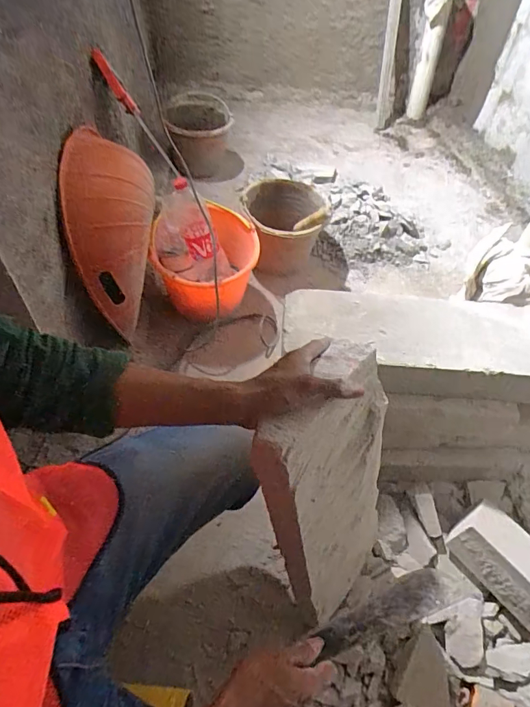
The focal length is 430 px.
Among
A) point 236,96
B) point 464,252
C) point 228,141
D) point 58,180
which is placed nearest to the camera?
point 58,180

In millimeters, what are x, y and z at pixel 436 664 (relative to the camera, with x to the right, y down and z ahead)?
(282, 512, 712)

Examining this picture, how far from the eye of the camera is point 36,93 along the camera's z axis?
75.7 cm

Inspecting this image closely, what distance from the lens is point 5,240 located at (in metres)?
0.644

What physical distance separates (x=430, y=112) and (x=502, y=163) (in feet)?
2.222

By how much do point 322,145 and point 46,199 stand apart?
151.0cm

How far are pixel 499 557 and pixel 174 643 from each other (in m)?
0.581

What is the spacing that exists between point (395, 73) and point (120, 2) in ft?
4.342

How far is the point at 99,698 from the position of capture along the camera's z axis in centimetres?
44.7

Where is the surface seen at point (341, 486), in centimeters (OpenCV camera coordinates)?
(10.0, 17.5, 56.8)

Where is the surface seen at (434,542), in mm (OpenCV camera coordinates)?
(320, 358, 815)

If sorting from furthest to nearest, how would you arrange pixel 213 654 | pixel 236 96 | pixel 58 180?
pixel 236 96, pixel 58 180, pixel 213 654

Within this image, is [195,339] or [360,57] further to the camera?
[360,57]

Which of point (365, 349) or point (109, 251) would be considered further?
point (109, 251)

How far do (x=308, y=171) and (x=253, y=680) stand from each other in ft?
5.129

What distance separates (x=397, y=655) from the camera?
0.719 m

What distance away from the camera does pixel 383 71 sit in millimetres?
2041

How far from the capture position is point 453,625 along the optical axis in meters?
0.738

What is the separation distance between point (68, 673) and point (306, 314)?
62.2cm

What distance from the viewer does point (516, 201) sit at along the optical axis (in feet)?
5.369

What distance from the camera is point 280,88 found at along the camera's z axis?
1.993 meters

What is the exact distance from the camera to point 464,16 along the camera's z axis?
5.679ft
